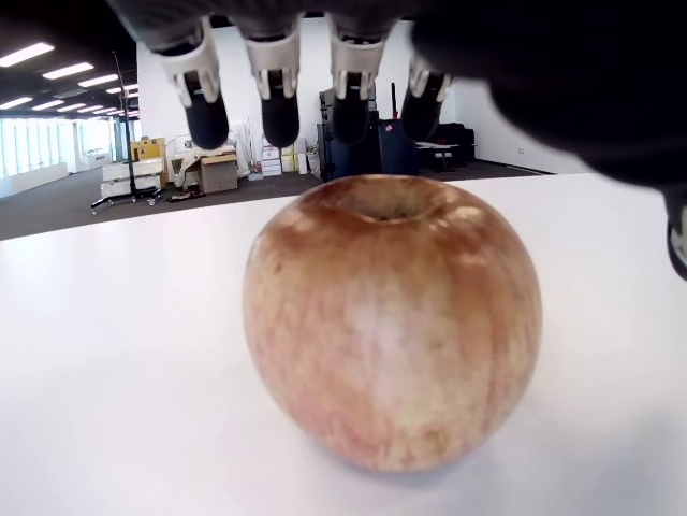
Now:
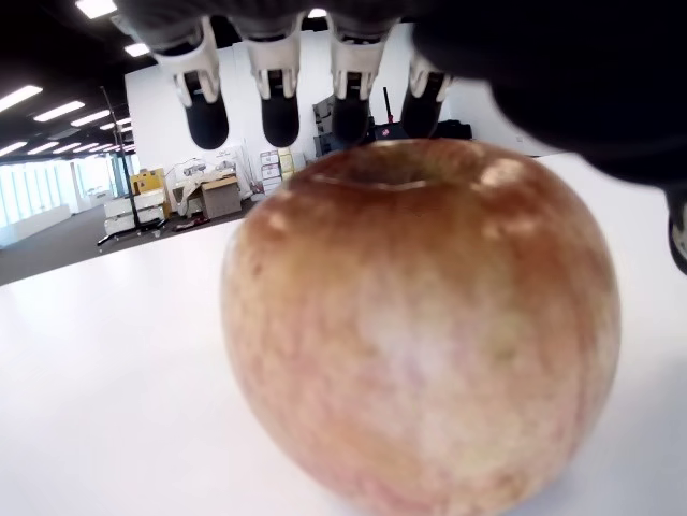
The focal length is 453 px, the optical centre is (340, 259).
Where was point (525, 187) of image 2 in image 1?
[472, 232]
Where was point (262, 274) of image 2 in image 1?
[281, 271]
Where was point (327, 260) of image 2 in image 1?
[328, 269]
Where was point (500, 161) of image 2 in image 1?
[460, 209]
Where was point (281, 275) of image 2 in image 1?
[295, 274]
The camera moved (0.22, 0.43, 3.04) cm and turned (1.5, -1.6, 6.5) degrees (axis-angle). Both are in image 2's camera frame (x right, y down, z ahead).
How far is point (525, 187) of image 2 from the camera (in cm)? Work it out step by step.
Same point in image 1: (472, 232)
Lens distortion: too large to triangulate
Depth by eye ≈ 6.4 cm
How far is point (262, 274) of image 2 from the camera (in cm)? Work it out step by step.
Same point in image 1: (281, 271)
Lens distortion: small
Without the rotation = (281, 271) rotated by (-1.5, 1.6, -6.5) degrees = (296, 289)
Parallax in x = 296 − 262 = 34 px
Pixels from centre = 296 − 340 = -44 px
Depth = (focal length × move right − pixels from centre × move ahead) / parallax = (453 × 0.22 − (-44) × 3.04) / 34 = (99.66 − (-133.76)) / 34 = 233.42 / 34 = 6.9 cm
